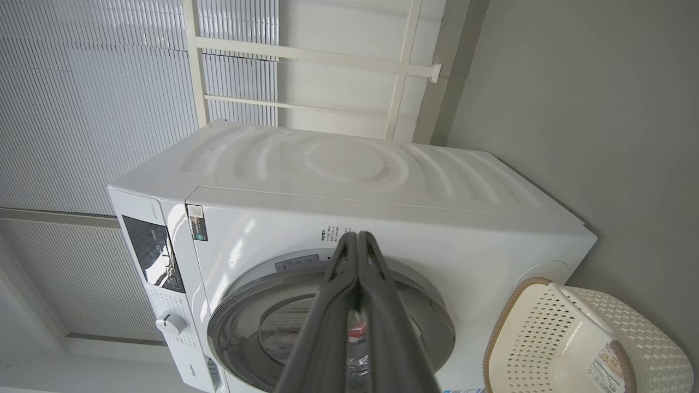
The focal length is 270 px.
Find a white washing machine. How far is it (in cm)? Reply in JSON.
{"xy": [241, 203], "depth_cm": 39.7}
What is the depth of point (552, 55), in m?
0.591
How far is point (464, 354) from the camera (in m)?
0.611
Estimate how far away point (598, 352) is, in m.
0.441
